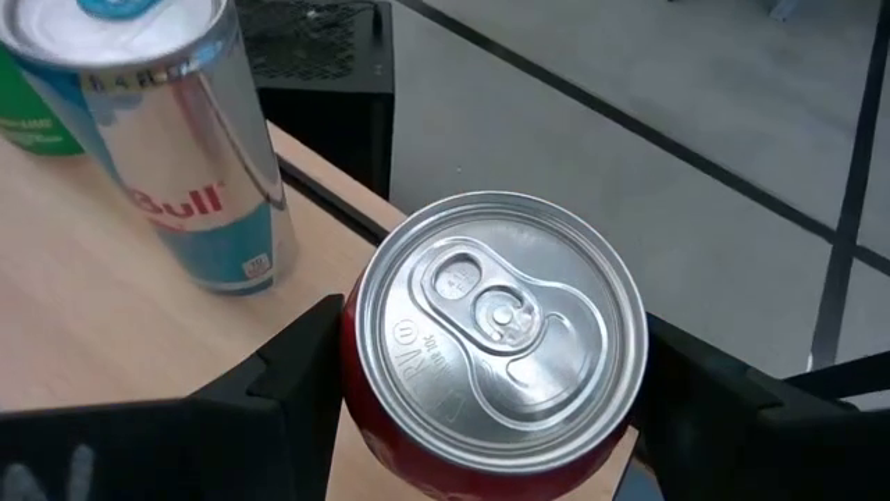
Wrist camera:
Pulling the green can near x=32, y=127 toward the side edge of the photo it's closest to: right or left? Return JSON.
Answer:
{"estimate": "left"}
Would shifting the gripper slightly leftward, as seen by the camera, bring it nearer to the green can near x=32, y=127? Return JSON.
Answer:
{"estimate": "yes"}
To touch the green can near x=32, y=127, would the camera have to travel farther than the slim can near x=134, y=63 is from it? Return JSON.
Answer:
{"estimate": "yes"}
